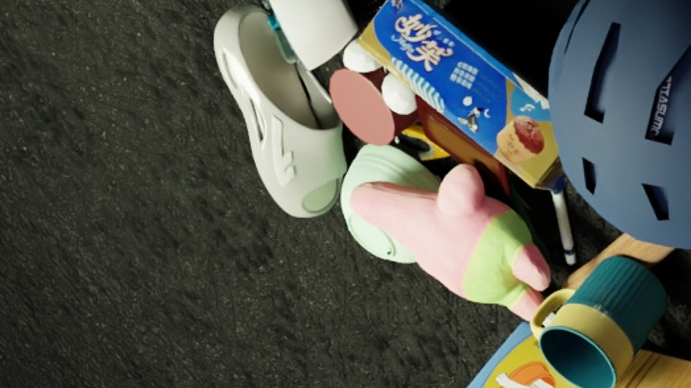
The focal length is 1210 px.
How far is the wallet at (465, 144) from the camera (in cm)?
119.6
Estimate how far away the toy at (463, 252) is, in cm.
124.3
